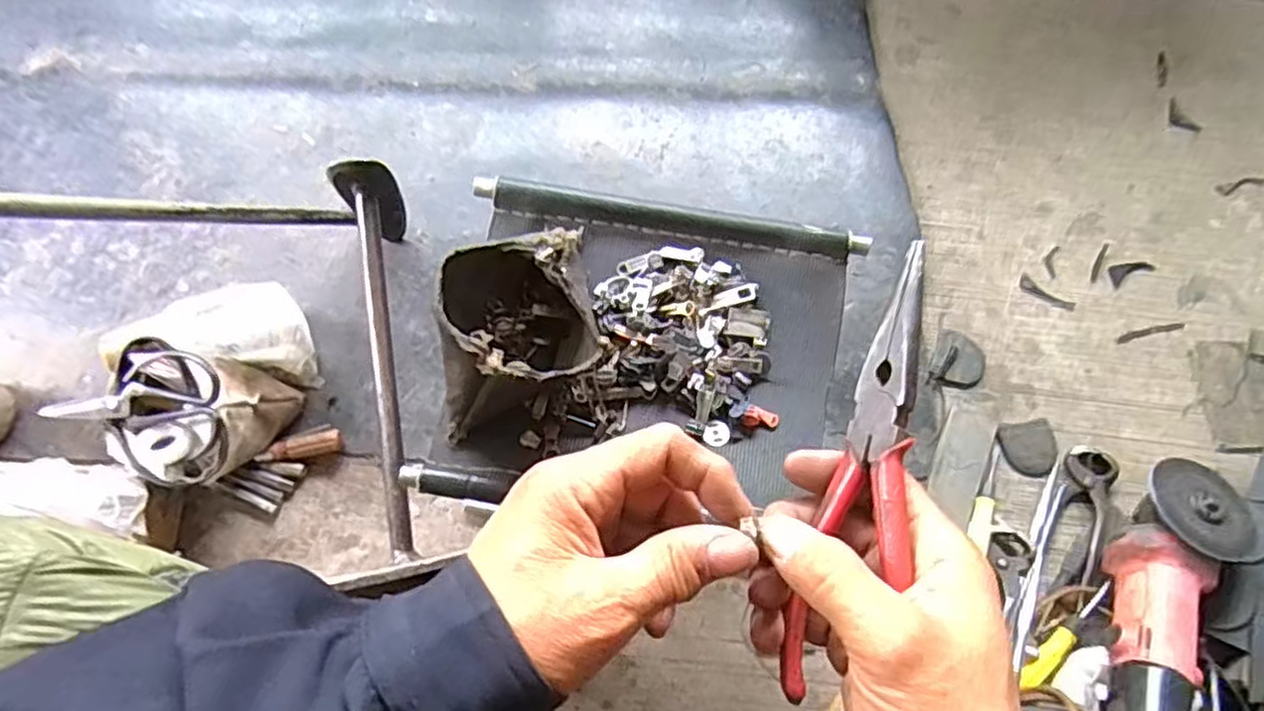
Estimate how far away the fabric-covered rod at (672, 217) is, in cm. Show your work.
Opposite edges: (472, 189), (871, 249)
Physical size ~ 29.2 cm
Size in pixels = sqrt((871 - 472)**2 + (249 - 189)**2) = 403 px
Focal length ~ 730 px
Depth = focal length * physical size / size in pixels = 730 * 29.2 / 403 = 52.9 cm
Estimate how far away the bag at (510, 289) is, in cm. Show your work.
Opposite edges: (456, 248), (456, 444)
Physical size ~ 12.9 cm
Size in pixels = 444 - 248 = 196 px
Depth = focal length * physical size / size in pixels = 730 * 12.9 / 196 = 48.0 cm
